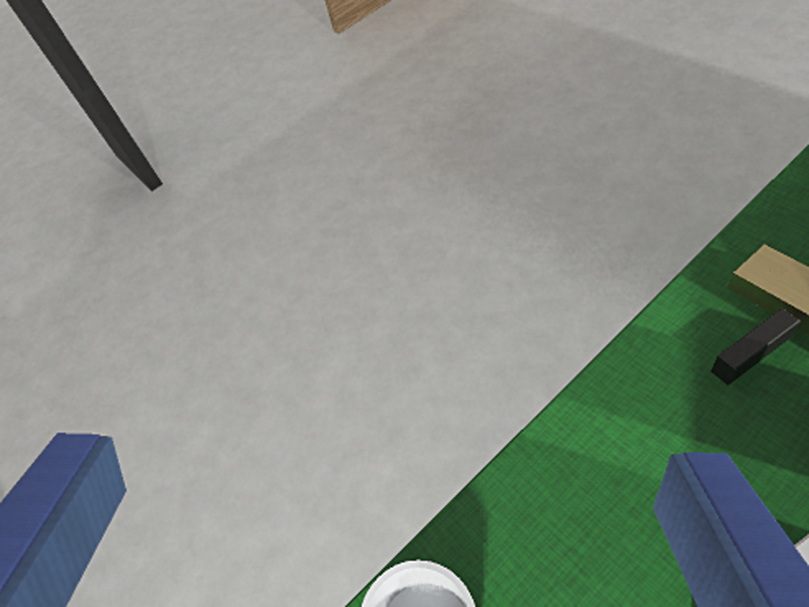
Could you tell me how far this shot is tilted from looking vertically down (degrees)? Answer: 38
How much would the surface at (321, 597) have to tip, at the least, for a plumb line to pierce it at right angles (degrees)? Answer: 0
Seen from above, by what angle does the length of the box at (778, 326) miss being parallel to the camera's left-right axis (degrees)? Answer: 33
